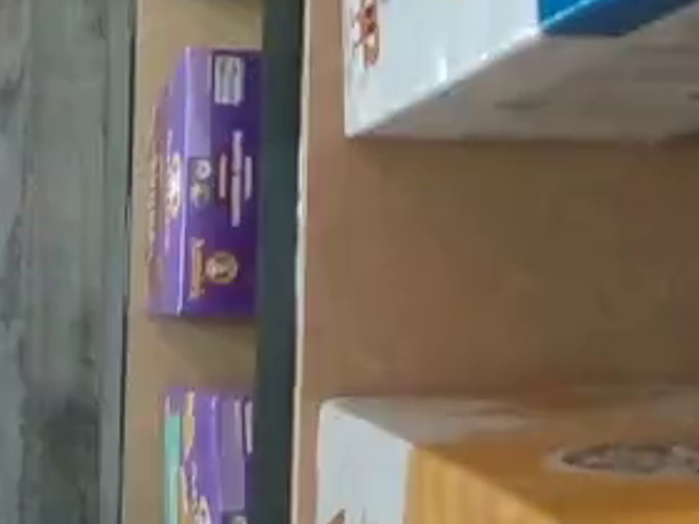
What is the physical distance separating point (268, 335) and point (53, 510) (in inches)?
27.17

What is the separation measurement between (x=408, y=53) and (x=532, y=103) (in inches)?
0.95

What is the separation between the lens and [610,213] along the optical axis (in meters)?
0.337

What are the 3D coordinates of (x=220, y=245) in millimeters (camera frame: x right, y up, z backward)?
(-65, 8, -770)

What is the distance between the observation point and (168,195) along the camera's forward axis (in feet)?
2.687

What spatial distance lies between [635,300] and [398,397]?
0.063 m

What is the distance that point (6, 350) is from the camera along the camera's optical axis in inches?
39.89

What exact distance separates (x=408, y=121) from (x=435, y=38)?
46 mm

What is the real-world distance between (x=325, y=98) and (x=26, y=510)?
74.1cm

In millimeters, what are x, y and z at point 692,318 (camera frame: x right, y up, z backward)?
(79, -13, -341)

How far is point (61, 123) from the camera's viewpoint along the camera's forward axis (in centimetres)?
102.6

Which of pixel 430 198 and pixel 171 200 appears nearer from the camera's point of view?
pixel 430 198

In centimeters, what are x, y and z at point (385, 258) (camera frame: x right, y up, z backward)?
(0.8, 0.1, -32.6)

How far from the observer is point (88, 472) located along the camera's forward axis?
102.2 centimetres

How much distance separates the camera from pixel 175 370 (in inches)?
38.16

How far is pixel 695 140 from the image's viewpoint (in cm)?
34.3

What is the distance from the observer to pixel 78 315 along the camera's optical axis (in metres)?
1.024

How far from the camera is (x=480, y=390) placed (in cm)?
33.0

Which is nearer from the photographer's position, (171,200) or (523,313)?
(523,313)

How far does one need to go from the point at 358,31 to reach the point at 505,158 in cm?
4.8
